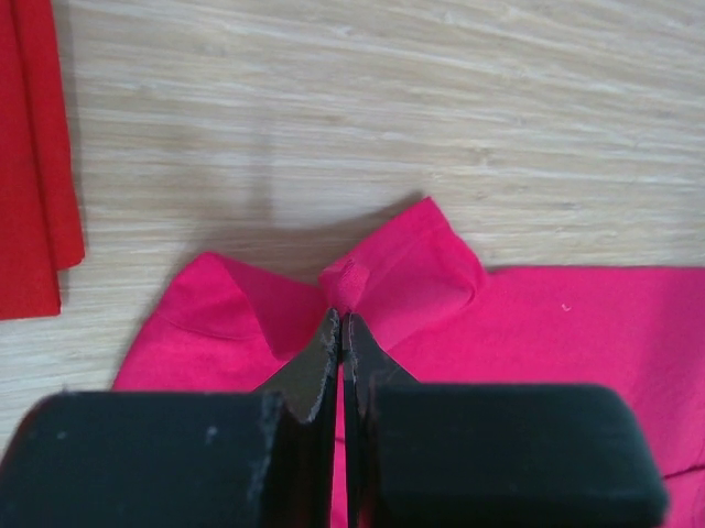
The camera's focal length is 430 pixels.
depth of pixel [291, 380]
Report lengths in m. 0.087 m
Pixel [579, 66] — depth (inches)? 11.5 in
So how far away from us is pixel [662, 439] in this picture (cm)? 44.5 cm
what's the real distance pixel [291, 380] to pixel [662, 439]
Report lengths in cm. 51.5 cm
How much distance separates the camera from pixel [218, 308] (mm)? 225 mm
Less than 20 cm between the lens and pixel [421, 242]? no
